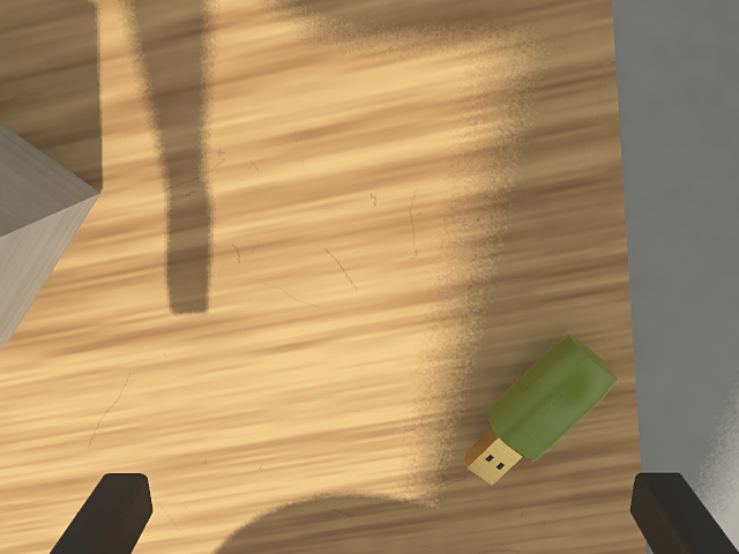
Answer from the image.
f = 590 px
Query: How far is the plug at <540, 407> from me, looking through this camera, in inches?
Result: 5.2 in or so.
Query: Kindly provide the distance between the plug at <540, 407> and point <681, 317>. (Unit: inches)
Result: Close to 1.6 in.
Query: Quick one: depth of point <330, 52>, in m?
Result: That's 0.121 m.
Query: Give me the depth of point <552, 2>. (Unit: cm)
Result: Depth: 11.7 cm.
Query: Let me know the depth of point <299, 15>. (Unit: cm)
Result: Its depth is about 11.9 cm.
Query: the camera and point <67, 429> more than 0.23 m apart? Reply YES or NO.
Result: NO
